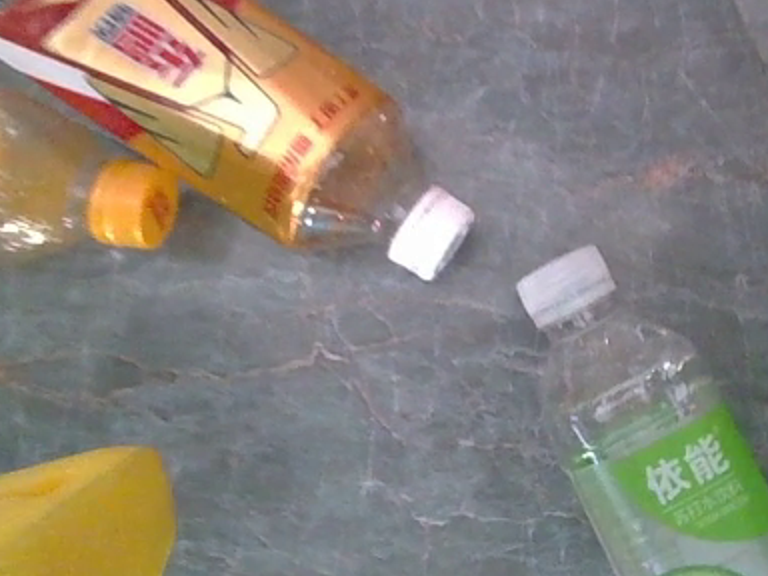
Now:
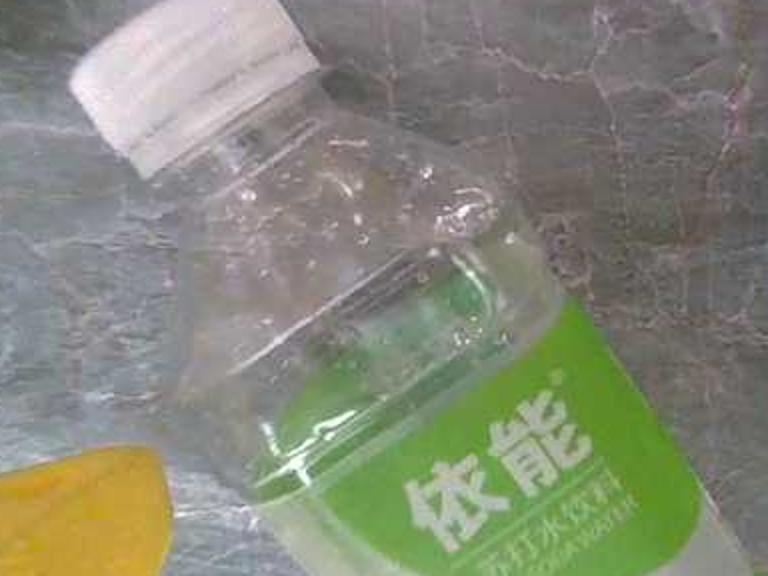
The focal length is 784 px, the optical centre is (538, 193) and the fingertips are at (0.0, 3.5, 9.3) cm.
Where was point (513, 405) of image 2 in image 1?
[696, 438]
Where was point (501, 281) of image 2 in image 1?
[693, 385]
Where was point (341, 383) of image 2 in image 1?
[623, 418]
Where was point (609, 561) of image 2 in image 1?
[733, 526]
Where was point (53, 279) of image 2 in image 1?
[458, 377]
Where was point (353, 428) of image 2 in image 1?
[626, 437]
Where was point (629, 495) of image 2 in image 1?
[745, 493]
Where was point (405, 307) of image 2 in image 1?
[653, 389]
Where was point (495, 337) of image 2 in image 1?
[689, 407]
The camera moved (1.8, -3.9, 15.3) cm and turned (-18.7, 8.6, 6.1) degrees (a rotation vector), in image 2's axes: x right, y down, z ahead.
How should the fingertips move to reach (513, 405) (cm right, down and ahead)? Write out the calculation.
Match in image 1: (696, 438)
Lens distortion: small
Without the rotation = (696, 438) rotated by (18.7, -8.6, -6.1) degrees = (582, 162)
Parallax in y = 162 - 405 = -243 px
Pixels from centre = 162 - 193 = -31 px
Depth = (focal length * move down - pixels from centre * move ahead) / parallax = (784 * (-3.9) - (-31) * 15.3) / (-243) = (-3057.6 - (-474.3)) / (-243) = -2583.3 / (-243) = 10.6 cm
Right of the camera = (x - centre x) * depth / focal length = (513 - 538) * 10.6 / 784 = -0.3 cm
Down from the camera = (y - centre y) * depth / focal length = (405 - 193) * 10.6 / 784 = 2.9 cm
Offset = (right, down, depth) - fingertips = (-0.3, 2.9, 10.6) - (0.0, 3.5, 9.3) = (-0.3, -0.6, 1.3) cm
Would closing now pinch that exact spot? no
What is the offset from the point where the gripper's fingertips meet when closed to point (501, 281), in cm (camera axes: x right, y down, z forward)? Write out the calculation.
Match in image 1: (693, 385)
Lens distortion: small
Without the rotation = (693, 385) rotated by (18.7, -8.6, -6.1) degrees = (576, 114)
Parallax in y = 114 - 281 = -167 px
Pixels from centre = 114 - 193 = -79 px
Depth = (focal length * move down - pixels from centre * move ahead) / parallax = (784 * (-3.9) - (-79) * 15.3) / (-167) = (-3057.6 - (-1208.7)) / (-167) = -1848.9 / (-167) = 11.1 cm
Right of the camera = (x - centre x) * depth / focal length = (501 - 538) * 11.1 / 784 = -0.5 cm
Down from the camera = (y - centre y) * depth / focal length = (281 - 193) * 11.1 / 784 = 1.2 cm
Offset = (right, down, depth) - fingertips = (-0.5, 1.2, 11.1) - (0.0, 3.5, 9.3) = (-0.5, -2.3, 1.8) cm
Would closing now pinch that exact spot? no
